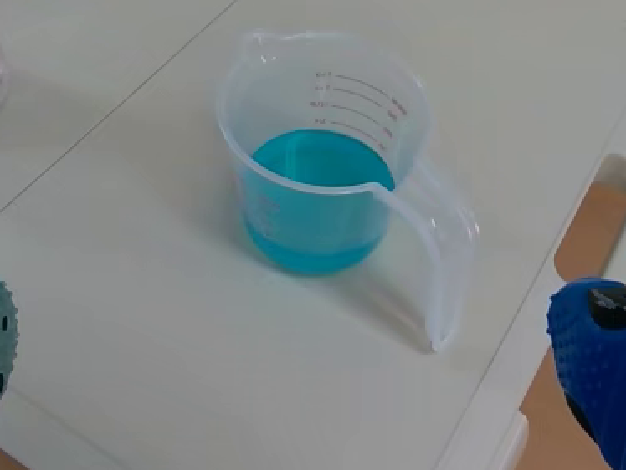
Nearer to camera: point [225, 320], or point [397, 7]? Point [225, 320].
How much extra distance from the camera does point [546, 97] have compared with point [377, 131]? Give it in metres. About 0.080 m.
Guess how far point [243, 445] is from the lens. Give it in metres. About 0.284 m.
